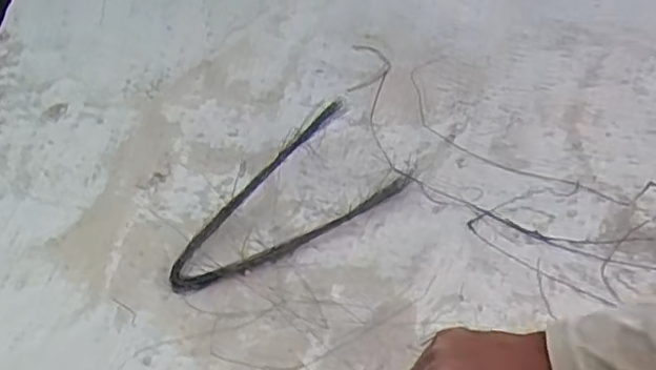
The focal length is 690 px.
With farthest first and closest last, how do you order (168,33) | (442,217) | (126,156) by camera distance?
1. (168,33)
2. (126,156)
3. (442,217)

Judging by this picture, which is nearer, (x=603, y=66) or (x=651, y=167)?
(x=651, y=167)

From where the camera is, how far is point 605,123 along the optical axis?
4.391 ft

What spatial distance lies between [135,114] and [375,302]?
0.658 m

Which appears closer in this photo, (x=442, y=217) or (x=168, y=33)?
(x=442, y=217)

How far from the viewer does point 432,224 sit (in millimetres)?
1123

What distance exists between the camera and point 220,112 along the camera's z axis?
4.497 feet

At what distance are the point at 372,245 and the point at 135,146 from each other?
0.496 metres

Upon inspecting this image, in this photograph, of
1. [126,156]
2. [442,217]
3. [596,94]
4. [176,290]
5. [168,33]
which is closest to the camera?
[176,290]

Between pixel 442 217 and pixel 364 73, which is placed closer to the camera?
pixel 442 217

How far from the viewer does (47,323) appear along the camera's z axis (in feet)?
3.194

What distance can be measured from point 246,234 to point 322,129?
26.2 centimetres

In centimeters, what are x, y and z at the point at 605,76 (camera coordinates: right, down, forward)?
(59.3, -23.3, 148.3)

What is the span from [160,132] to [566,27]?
3.151 ft

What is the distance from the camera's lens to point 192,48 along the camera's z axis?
1511mm

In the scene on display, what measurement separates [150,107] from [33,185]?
0.281 metres

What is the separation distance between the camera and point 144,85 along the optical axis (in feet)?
4.698

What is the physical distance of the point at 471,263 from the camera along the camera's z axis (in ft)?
3.475

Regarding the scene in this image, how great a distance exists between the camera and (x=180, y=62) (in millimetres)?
1487

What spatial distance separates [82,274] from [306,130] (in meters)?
0.447

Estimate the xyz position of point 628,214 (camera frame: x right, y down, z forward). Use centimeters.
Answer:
(49.7, 5.0, 114.7)

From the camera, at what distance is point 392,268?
1.044 metres

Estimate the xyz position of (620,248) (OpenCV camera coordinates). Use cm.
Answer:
(45.8, 9.9, 108.3)
